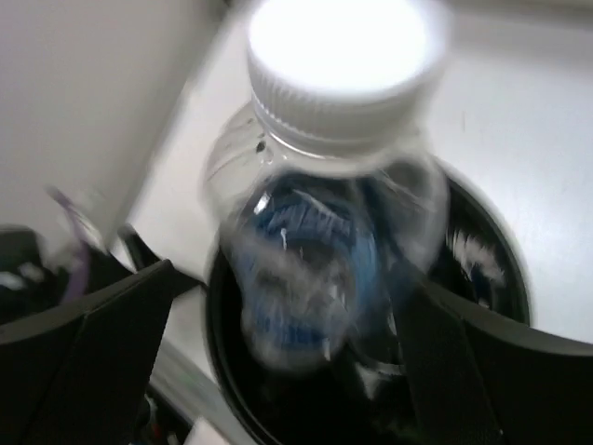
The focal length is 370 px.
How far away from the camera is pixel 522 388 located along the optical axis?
6.1 centimetres

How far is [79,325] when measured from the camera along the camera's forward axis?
8.6 cm

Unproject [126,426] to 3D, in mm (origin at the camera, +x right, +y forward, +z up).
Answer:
(-52, 109, -62)

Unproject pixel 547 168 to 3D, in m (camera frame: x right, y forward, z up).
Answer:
(0.305, 0.439, 0.066)

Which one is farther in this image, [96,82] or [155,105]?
[155,105]

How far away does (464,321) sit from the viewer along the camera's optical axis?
0.281 feet

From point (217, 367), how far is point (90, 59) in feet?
2.03

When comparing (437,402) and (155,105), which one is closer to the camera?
(437,402)

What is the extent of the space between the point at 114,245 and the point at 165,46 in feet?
1.38

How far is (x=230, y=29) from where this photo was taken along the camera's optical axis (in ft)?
2.27

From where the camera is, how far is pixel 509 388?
0.07m

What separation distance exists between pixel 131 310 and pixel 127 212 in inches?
27.09

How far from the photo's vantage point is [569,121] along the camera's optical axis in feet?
1.44

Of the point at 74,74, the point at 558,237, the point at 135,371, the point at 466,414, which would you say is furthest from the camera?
the point at 74,74

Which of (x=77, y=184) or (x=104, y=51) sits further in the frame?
(x=77, y=184)

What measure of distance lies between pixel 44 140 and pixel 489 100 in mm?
713

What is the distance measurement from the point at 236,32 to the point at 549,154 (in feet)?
1.83

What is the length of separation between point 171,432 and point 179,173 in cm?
44.8

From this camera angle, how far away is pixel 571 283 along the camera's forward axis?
1.340 ft

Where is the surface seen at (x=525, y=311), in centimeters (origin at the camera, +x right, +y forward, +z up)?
(13.4, 21.0, -5.2)

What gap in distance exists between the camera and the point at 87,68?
643 millimetres

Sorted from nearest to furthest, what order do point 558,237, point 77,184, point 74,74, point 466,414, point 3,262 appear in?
point 466,414
point 3,262
point 558,237
point 74,74
point 77,184

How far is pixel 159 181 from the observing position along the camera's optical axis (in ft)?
2.32
